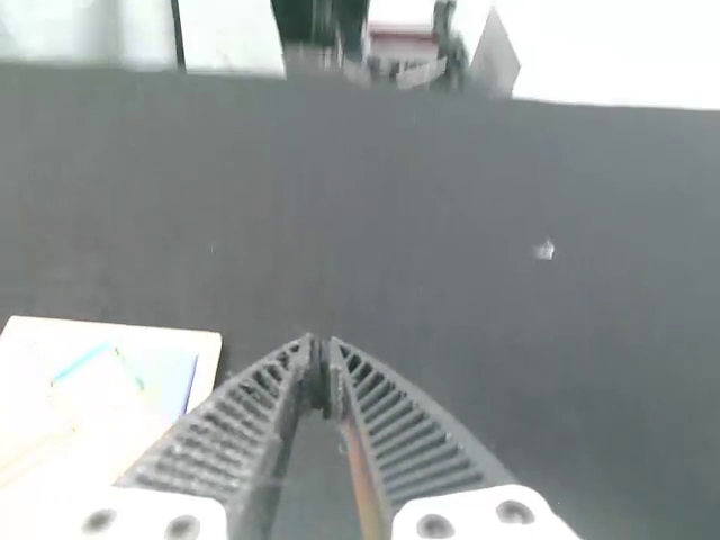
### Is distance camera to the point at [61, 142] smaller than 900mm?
yes

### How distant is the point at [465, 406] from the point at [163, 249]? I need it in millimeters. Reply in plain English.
I'd say 206mm.

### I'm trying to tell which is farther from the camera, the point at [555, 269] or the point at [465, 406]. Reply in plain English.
The point at [555, 269] is deeper.

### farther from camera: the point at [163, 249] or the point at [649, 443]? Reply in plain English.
the point at [163, 249]

